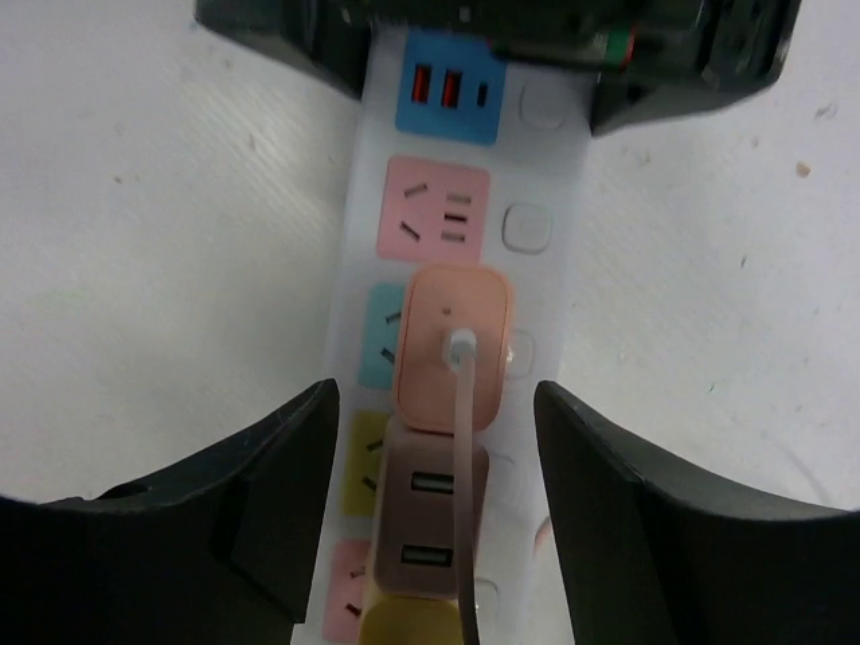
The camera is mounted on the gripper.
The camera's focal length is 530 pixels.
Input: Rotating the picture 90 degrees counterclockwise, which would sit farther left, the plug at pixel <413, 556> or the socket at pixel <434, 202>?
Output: the socket
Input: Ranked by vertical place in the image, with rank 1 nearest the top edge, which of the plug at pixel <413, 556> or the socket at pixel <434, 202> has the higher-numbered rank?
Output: the plug
